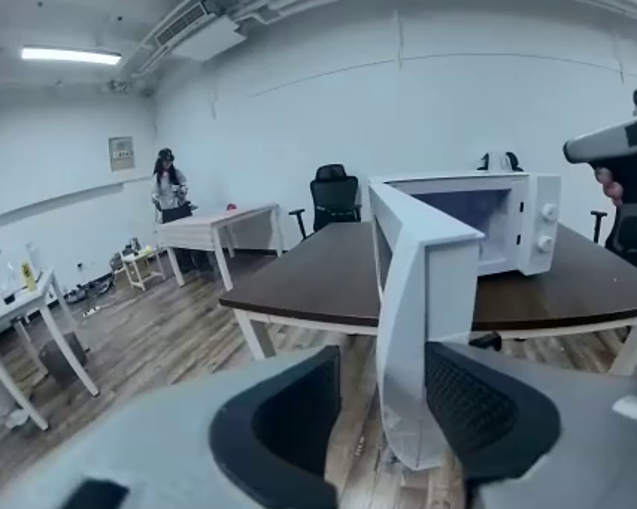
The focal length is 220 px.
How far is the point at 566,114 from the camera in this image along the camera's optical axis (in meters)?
1.075

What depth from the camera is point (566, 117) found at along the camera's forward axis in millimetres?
1085

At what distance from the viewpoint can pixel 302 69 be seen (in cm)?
217.7

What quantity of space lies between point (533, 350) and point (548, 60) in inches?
103.60

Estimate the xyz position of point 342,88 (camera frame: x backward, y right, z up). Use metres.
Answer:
(-2.061, 0.173, 1.759)

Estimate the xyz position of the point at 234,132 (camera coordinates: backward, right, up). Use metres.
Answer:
(-2.882, -1.206, 1.628)

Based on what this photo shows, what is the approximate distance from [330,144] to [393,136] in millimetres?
702

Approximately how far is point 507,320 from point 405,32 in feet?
8.879

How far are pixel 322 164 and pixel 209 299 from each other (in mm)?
1890

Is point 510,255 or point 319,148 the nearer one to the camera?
point 510,255

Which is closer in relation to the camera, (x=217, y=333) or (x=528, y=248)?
(x=528, y=248)

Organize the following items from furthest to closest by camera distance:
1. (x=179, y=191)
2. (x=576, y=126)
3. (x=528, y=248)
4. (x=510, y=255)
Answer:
(x=179, y=191), (x=576, y=126), (x=510, y=255), (x=528, y=248)

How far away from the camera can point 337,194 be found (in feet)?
7.559

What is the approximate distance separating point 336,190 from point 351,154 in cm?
43.6

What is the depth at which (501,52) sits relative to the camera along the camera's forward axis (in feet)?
3.892

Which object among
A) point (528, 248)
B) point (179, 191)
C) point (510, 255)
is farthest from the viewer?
point (179, 191)

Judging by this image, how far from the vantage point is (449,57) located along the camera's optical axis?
4.782 feet

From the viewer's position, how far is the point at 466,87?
1499mm

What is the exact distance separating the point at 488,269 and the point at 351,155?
215.2 cm

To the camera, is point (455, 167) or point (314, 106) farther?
point (314, 106)

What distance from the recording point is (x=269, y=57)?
2294 mm

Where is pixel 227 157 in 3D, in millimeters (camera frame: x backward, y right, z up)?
(-3081, -1339, 1339)

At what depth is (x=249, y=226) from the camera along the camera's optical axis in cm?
329.0
